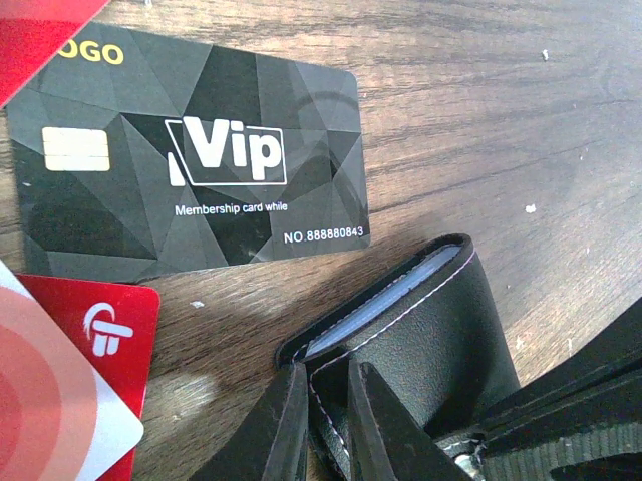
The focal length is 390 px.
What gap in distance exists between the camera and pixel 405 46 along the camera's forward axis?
0.438 feet

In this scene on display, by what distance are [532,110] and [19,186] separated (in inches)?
7.64

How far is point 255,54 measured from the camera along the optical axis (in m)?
0.101

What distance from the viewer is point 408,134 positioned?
13.3 cm

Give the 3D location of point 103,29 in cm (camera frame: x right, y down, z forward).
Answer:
(-4.6, -4.5, 8.1)

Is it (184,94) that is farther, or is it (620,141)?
(620,141)

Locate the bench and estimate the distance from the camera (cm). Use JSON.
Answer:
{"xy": [482, 120], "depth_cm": 15.7}

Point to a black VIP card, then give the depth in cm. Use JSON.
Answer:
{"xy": [191, 170], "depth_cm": 9.0}

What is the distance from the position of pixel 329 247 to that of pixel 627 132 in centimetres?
24.3

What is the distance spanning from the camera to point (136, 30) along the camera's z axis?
0.085m

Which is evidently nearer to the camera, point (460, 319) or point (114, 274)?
point (114, 274)

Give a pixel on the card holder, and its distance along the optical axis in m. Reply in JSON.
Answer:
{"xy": [421, 331], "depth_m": 0.108}

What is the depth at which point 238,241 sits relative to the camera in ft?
0.317

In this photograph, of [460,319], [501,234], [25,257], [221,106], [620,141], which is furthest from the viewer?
[620,141]

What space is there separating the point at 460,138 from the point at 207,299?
0.111m

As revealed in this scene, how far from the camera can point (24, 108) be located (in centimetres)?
7.3

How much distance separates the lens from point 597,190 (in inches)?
8.60

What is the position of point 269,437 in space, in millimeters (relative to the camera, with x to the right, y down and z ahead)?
(-9, 30, 60)

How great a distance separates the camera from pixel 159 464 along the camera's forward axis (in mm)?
86

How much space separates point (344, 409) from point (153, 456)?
44 mm
